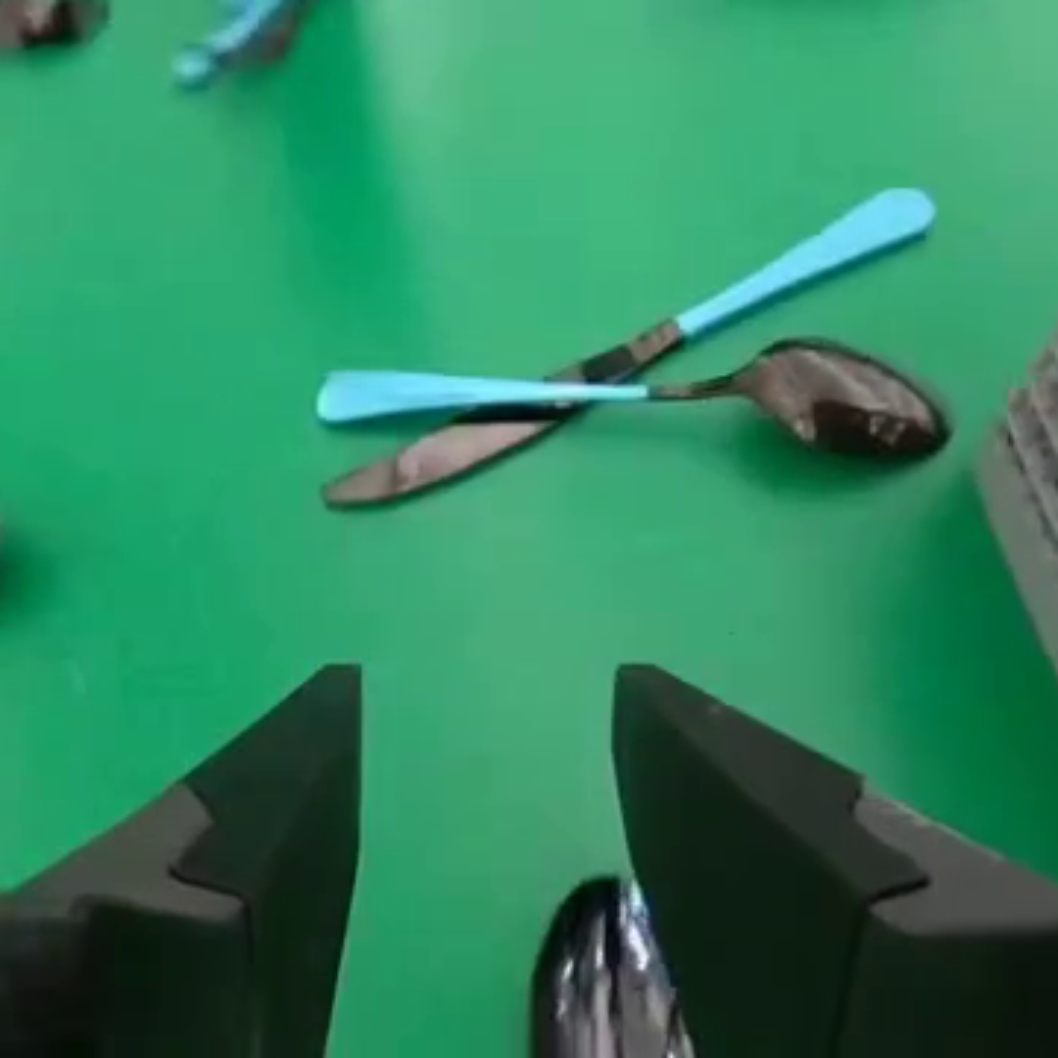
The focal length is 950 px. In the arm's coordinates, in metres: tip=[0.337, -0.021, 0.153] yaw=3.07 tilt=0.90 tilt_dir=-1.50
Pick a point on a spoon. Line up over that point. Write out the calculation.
Spoon: pixel (601, 971)
Where the gripper would land: (550, 905)
Error right in the picture ≈ 0.011 m
Error up in the picture ≈ -0.017 m
Picture right, in the arm's axes = (cos(yaw), sin(yaw)) = (cos(3.07), sin(3.07)) = (-0.997, 0.072)
Picture up, in the arm's axes = (-sin(yaw), cos(yaw)) = (-0.072, -0.997)
Move = error right * picture right + error up * picture up = 0.011 * (-0.997, 0.072) + (-0.017) * (-0.072, -0.997) = (-0.010, 0.018) m
New position = tip + move = (0.337, -0.021) + (-0.010, 0.018) = (0.327, -0.003) m
Length of the move = sqrt((-0.010)^2 + 0.018^2) = 0.021 m
Lined up before the move (within 0.02 m)? 0.021 >= 0.02, so no
